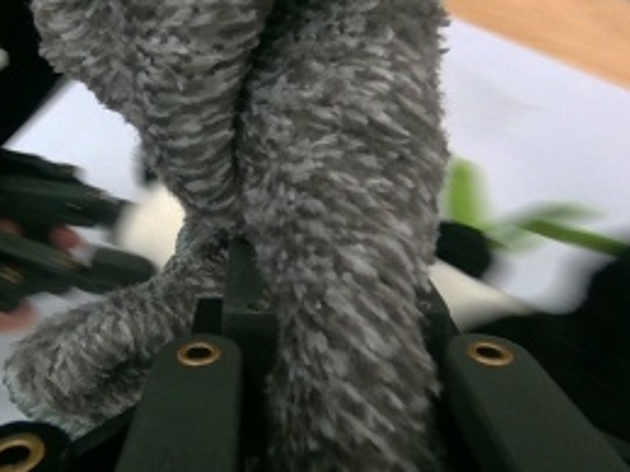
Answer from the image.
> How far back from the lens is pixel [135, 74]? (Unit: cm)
8.0 cm.
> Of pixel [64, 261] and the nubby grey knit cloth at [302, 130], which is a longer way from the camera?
Pixel [64, 261].
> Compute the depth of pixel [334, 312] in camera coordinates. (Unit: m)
0.073 m.
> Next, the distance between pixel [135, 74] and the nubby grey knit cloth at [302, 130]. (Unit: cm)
2.8 cm.
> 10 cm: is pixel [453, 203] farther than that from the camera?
Yep.
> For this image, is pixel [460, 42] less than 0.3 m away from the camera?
Nope.
